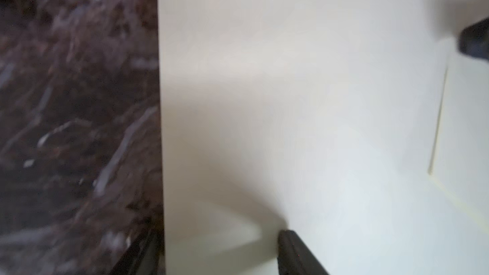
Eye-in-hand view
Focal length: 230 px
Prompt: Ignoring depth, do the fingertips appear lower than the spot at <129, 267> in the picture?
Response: no

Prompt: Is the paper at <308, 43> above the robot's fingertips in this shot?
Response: yes

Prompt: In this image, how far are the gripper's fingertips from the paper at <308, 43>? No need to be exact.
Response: 9 cm

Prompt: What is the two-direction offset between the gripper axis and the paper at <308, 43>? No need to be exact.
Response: 4 cm right and 7 cm up

